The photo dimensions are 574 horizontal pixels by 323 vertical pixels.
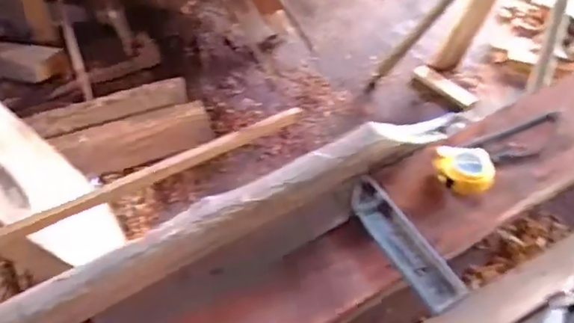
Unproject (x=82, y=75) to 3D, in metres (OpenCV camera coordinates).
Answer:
(-0.623, -0.261, 1.740)

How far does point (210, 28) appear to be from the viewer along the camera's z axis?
2.14 m

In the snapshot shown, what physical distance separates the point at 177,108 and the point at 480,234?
1.16 m

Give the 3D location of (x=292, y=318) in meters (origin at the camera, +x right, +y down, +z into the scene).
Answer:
(0.006, 0.158, 0.574)

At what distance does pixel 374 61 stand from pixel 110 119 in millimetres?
965

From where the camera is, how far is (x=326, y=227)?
0.65 m

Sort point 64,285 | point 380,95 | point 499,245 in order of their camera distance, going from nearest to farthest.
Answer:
point 64,285 → point 499,245 → point 380,95

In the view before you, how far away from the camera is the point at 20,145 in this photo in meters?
1.21

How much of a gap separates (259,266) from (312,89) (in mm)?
1474

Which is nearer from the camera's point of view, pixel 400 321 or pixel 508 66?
pixel 400 321

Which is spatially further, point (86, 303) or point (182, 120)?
point (182, 120)

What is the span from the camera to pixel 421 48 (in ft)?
6.85

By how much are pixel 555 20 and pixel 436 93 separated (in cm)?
56.8

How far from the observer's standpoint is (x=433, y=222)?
66.3 centimetres

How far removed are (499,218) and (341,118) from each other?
1.19 metres

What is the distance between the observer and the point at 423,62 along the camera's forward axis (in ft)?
7.00

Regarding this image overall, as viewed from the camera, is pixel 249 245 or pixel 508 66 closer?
pixel 249 245

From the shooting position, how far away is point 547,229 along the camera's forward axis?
0.74 metres

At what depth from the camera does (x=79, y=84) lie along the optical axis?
1.77 m

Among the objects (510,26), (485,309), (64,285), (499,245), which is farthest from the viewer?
(510,26)

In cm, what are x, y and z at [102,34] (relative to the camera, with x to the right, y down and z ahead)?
(-68.0, -46.6, 209.9)

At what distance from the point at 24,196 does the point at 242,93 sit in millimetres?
964

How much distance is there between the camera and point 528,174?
0.70 m
